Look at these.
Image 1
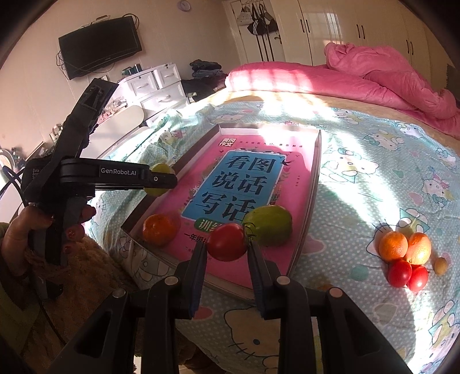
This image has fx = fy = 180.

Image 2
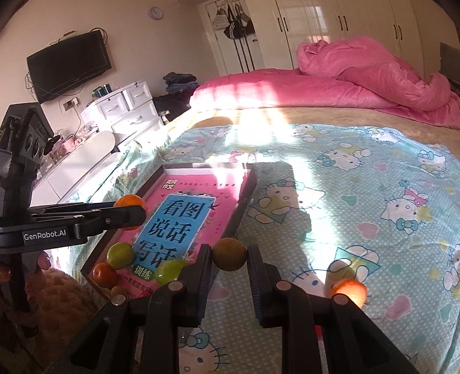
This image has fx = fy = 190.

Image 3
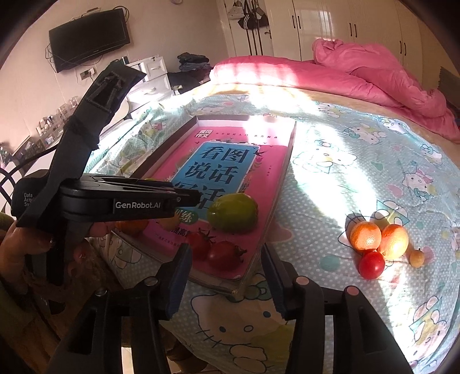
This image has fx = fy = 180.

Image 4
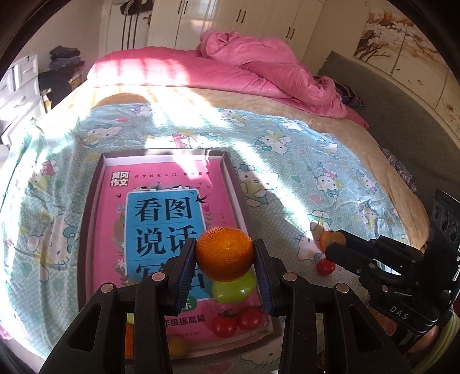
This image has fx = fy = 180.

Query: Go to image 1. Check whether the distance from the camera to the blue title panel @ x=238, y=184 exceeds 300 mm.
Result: no
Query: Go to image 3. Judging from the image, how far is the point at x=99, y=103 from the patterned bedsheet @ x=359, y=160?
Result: 356 mm
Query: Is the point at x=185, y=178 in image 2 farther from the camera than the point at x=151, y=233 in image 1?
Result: yes
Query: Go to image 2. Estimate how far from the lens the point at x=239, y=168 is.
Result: 350 mm
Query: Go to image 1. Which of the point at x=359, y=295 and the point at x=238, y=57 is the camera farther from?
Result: the point at x=238, y=57
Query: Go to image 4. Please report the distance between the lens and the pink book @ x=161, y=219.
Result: 235 mm
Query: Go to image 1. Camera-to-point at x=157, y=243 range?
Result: 199 mm
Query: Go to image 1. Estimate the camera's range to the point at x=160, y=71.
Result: 1121 mm
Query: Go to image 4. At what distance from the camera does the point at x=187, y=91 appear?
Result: 548 mm
